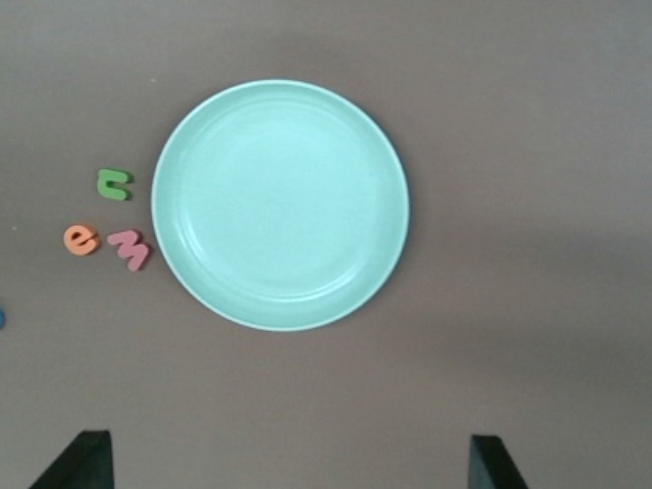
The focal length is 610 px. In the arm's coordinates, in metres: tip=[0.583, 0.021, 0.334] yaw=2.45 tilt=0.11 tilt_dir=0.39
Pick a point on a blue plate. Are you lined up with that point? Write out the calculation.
Blue plate: at (281, 193)
Going straight down, the gripper lands at: (338, 216)
Offset right in the image ≈ -0.045 m
Offset up in the image ≈ 0.018 m
Image right, in the arm's axes = (cos(yaw), sin(yaw)) = (cos(2.45), sin(2.45)) = (-0.770, 0.638)
Image up, in the arm's axes = (-sin(yaw), cos(yaw)) = (-0.638, -0.770)
Move = offset right · image right + offset up · image up = -0.045 · (-0.770, 0.638) + 0.018 · (-0.638, -0.770) = (0.023, -0.043) m
Target = tip + move = (0.583, 0.021) + (0.023, -0.043) = (0.606, -0.022) m
Length of the move = √(0.023² + (-0.043)²) = 0.049 m
Lined up (within 0.02 m)? 0.049 ≥ 0.02, so no
